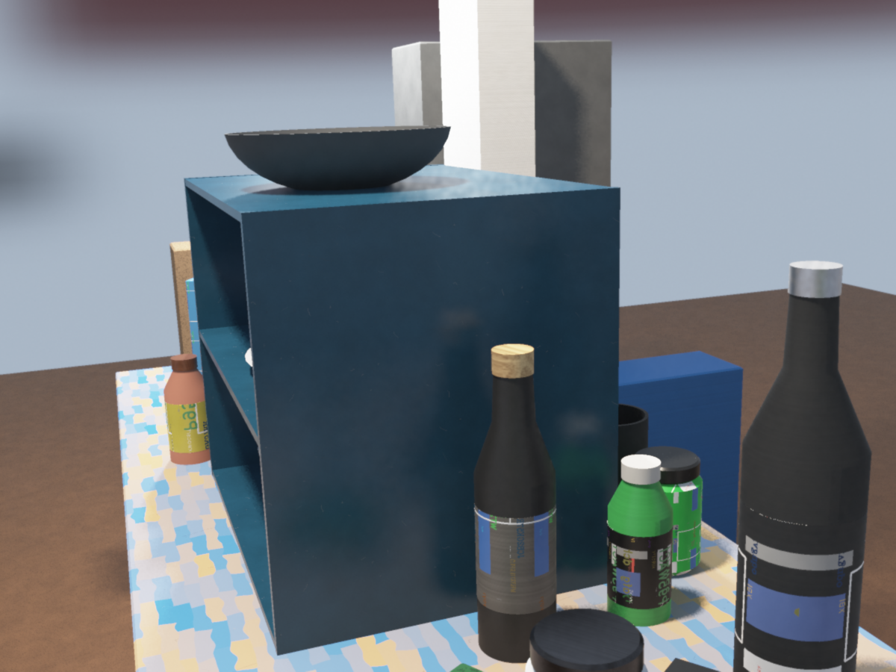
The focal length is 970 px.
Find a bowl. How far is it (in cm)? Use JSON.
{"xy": [339, 154], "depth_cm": 76.2}
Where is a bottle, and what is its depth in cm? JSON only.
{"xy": [186, 412], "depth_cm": 112.0}
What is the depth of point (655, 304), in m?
6.14
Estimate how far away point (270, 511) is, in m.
0.70
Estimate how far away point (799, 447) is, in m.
0.57
